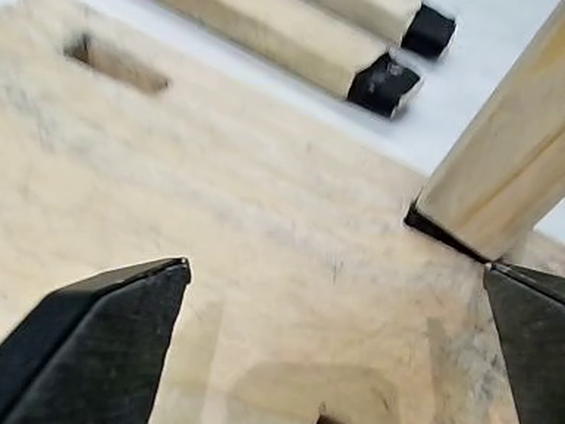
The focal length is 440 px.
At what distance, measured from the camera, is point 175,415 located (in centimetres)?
10.5

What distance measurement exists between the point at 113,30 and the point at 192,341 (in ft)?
0.45

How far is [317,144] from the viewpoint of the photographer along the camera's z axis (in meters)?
0.18

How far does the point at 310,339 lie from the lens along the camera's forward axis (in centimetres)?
12.2

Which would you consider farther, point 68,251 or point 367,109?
point 367,109

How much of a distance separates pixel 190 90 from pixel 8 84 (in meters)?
0.06

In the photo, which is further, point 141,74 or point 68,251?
point 141,74

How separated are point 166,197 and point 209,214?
0.01 metres

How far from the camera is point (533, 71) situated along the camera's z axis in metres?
0.12

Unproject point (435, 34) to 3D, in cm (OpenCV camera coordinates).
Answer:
(9.4, -10.9, 27.4)

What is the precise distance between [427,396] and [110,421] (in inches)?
3.24

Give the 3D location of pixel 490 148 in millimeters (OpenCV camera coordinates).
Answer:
(67, -21, 138)

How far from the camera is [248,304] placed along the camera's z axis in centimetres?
12.6

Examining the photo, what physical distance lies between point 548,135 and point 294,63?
0.14 metres

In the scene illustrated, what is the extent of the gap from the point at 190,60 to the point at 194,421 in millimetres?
142

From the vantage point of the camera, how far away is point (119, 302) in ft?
0.25

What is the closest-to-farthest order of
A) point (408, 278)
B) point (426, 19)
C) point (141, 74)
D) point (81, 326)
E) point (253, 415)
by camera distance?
point (81, 326)
point (253, 415)
point (408, 278)
point (141, 74)
point (426, 19)

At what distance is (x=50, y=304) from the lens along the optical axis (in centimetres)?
7.0

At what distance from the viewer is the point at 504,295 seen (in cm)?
8.3

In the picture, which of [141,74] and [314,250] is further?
[141,74]

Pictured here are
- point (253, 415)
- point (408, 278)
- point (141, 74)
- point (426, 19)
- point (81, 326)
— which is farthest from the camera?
point (426, 19)

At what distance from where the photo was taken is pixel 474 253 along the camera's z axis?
15.6 centimetres

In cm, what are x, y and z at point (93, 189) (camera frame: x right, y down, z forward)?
(-5.5, -0.6, 14.2)
